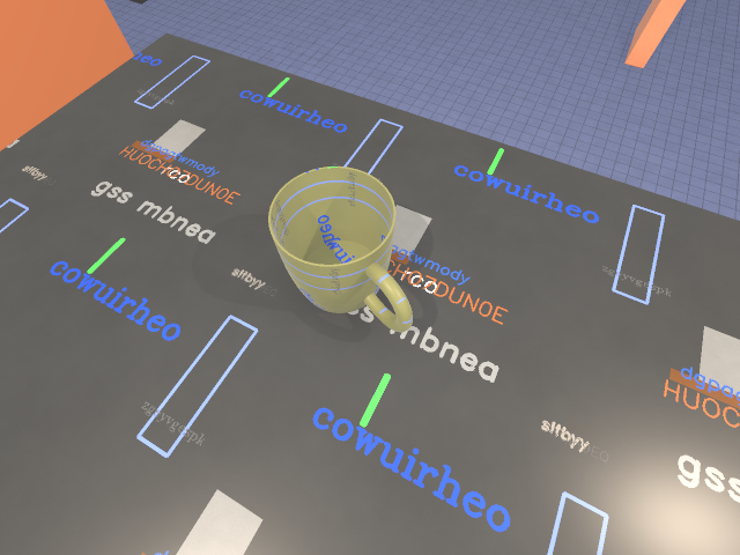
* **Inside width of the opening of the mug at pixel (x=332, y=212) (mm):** 77 millimeters
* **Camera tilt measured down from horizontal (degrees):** 60°
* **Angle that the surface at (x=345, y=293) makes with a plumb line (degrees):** 4°
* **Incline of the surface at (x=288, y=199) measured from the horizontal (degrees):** 89°
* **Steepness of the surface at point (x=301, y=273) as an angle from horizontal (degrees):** 88°
